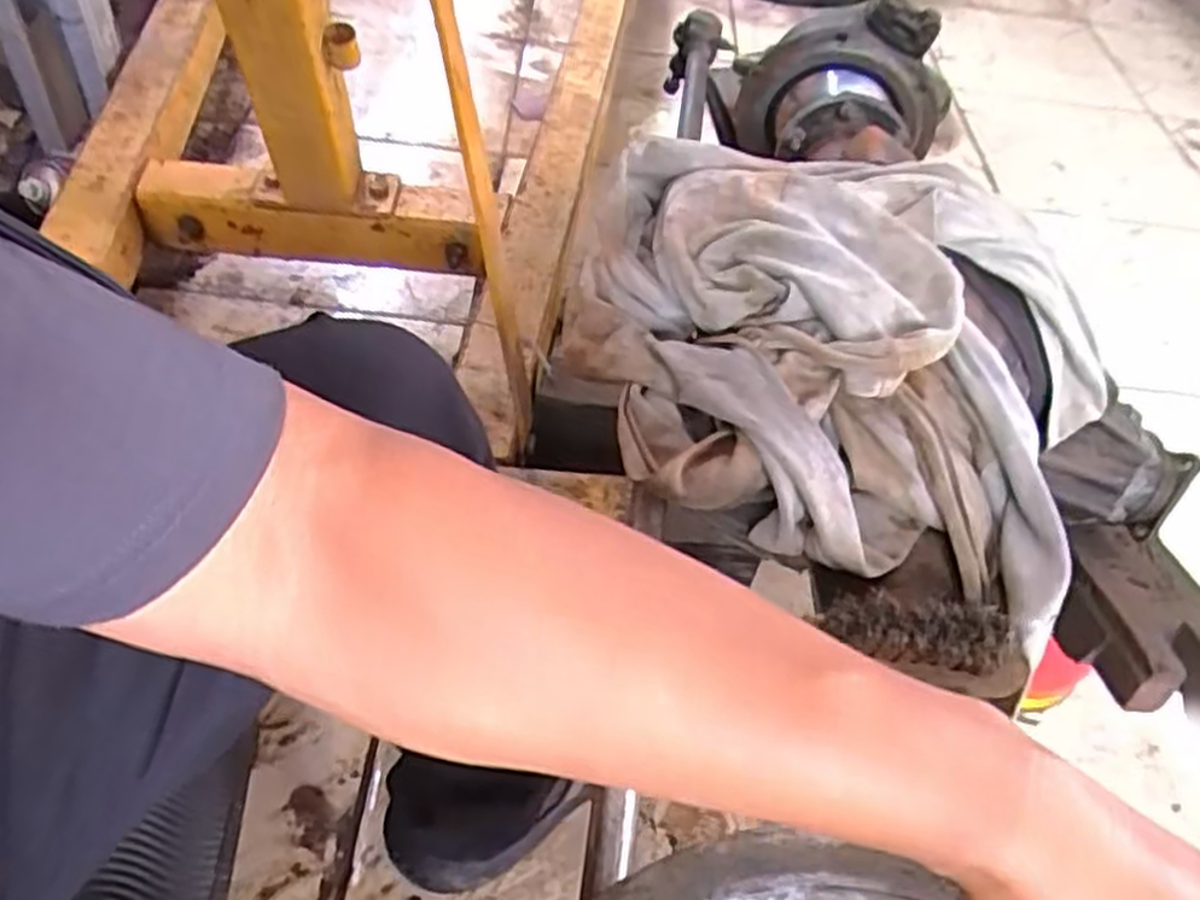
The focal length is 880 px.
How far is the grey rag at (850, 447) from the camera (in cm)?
53.6
